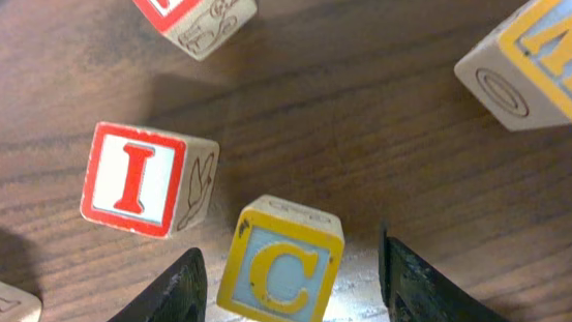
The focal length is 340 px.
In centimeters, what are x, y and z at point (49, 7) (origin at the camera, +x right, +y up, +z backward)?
(-9.7, 6.2, -13.3)

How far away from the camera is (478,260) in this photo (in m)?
0.116

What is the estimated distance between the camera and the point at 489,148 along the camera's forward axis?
115mm

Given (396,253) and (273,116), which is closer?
(396,253)

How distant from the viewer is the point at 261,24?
0.406 feet

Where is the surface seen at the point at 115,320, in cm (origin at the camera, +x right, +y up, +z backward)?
(-3.2, -2.9, -6.2)

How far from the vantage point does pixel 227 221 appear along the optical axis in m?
0.126

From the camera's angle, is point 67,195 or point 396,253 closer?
point 396,253

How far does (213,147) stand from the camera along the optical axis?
0.118m

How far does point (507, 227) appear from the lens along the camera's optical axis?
11.5cm

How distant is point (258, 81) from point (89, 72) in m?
0.069

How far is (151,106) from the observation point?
12.9 centimetres

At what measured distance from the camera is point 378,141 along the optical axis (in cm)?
11.9

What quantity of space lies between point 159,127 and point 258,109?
3.9cm

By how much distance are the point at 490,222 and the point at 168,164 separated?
4.24 inches

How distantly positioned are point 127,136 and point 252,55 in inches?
2.12

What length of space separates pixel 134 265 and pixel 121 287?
0.010m

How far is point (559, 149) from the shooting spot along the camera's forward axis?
11.3cm

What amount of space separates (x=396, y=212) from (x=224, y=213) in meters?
0.062

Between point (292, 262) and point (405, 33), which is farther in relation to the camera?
point (405, 33)

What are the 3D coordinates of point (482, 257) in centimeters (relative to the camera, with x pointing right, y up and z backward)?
(6.7, -3.3, -11.6)
